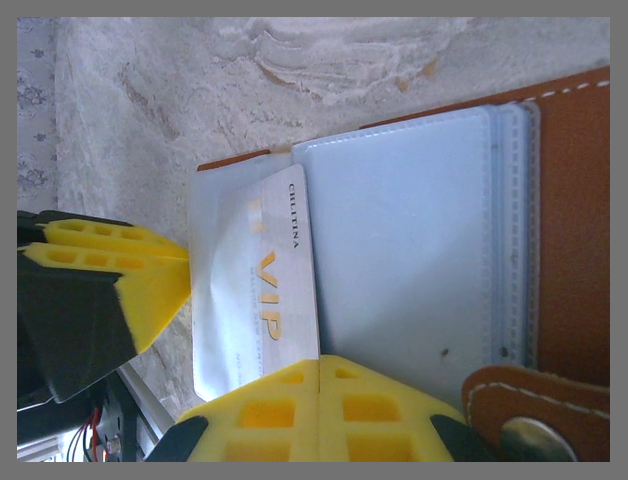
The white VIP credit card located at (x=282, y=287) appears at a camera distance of 10.7 cm.
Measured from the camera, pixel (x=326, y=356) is 9.1 cm away.
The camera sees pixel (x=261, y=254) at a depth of 11.5 cm.
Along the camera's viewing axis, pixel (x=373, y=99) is 9.7 cm out.
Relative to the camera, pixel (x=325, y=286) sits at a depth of 9.7 cm.
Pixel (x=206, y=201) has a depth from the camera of 14.9 cm.
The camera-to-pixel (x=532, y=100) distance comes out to 6.5 cm.
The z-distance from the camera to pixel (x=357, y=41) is 9.9 cm.
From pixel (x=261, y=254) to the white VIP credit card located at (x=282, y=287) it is 1.5 cm.
